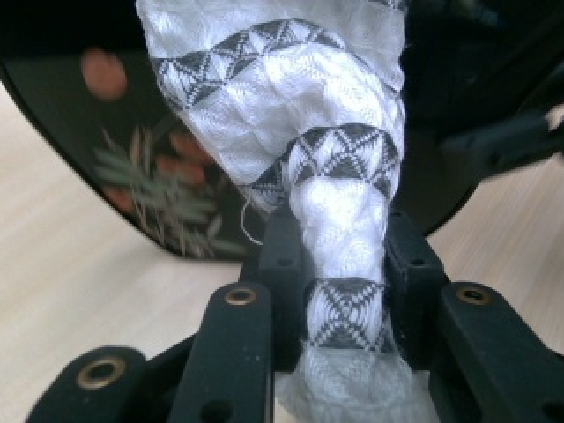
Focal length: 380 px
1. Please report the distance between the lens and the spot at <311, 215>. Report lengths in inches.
3.0 inches.
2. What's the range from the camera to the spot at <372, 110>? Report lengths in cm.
7.7 centimetres.
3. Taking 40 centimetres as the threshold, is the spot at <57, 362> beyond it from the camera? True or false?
False.
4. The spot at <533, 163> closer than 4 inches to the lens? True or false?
False.
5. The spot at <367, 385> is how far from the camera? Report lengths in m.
0.070 metres.
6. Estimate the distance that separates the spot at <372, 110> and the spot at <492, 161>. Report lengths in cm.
9.5 centimetres.
